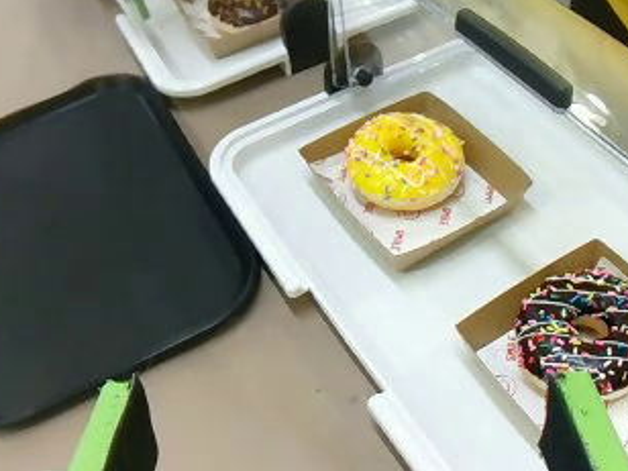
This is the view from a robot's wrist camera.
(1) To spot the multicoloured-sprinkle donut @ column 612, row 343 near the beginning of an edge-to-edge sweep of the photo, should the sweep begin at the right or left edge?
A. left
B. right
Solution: B.
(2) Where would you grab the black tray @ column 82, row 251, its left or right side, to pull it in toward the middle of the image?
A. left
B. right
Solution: B.
